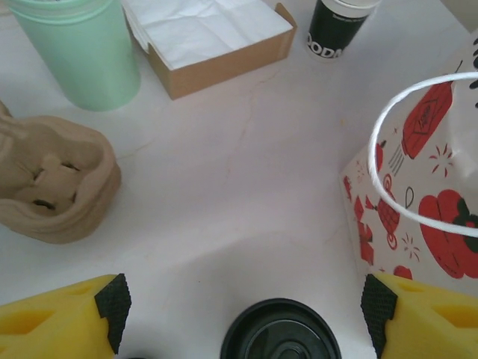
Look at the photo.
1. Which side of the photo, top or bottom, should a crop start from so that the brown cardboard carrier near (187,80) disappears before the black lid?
top
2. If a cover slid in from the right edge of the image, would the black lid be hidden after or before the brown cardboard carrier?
before
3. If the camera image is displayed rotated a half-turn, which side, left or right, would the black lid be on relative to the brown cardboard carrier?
left
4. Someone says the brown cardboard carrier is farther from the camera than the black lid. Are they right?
yes
